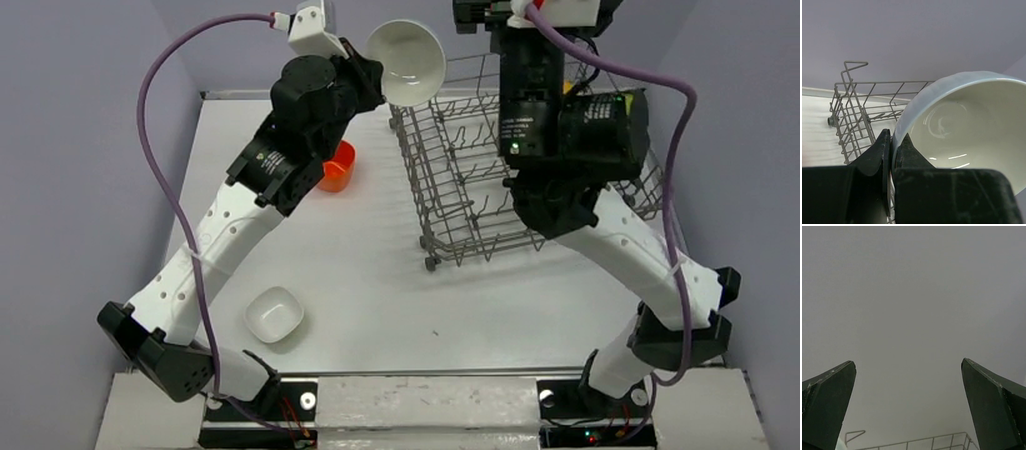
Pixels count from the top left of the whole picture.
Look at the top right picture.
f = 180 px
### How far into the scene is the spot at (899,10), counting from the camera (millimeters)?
Depth: 452 mm.

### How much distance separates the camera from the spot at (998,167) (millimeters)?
About 167 mm from the camera.

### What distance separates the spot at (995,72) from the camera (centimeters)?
Approximately 77.8 cm.

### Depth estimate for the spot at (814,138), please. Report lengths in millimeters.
Looks like 516 mm.

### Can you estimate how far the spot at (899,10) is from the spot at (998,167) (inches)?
~17.0 in

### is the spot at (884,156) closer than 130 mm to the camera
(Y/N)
Y.

